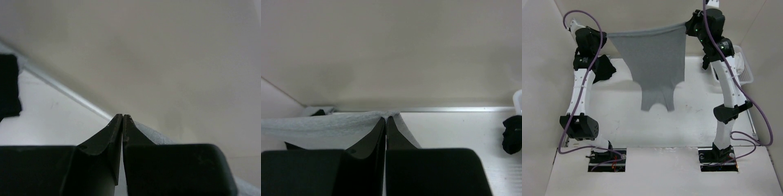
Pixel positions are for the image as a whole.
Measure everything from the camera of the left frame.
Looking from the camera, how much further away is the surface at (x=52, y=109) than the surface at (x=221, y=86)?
Approximately 7.8 cm.

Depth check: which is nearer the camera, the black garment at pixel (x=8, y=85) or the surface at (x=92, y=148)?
The surface at (x=92, y=148).

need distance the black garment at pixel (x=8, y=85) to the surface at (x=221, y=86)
Approximately 56.2 cm.

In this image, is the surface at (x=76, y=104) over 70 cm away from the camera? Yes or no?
No.

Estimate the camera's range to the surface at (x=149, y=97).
Approximately 53.1 cm.

